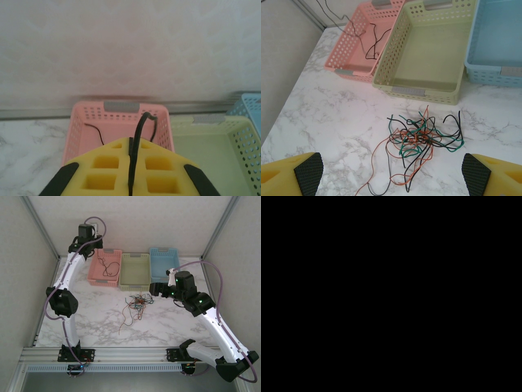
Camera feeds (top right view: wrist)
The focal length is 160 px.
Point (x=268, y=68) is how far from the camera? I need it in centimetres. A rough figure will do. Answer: 67
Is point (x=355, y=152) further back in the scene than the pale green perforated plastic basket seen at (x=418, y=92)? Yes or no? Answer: yes
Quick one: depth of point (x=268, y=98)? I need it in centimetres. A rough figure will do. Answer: 68
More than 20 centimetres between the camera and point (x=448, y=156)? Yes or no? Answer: yes
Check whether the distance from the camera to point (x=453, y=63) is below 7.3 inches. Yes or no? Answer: no
